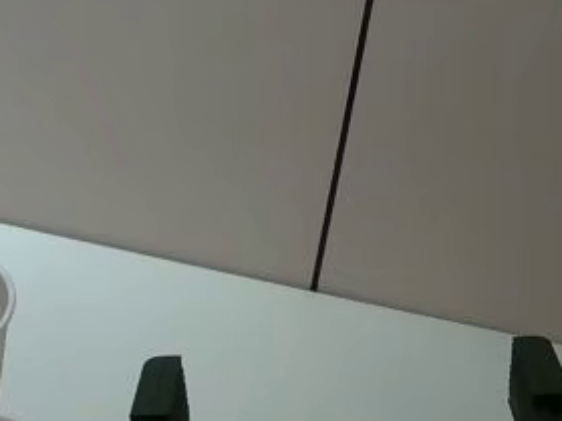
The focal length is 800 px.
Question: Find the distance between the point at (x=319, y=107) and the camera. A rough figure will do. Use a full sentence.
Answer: From the viewpoint of this photo, the point at (x=319, y=107) is 470 mm away.

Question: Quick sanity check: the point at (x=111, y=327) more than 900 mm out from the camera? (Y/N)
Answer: N

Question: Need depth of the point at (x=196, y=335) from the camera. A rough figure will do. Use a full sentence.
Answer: The distance from the camera to the point at (x=196, y=335) comes out to 486 mm.

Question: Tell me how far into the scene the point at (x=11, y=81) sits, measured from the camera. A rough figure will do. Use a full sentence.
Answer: The point at (x=11, y=81) has a depth from the camera of 504 mm.

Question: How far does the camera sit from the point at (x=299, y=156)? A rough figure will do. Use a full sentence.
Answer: The camera sees the point at (x=299, y=156) at a depth of 489 mm.

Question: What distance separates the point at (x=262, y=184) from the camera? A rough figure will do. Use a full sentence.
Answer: The point at (x=262, y=184) has a depth from the camera of 504 mm.

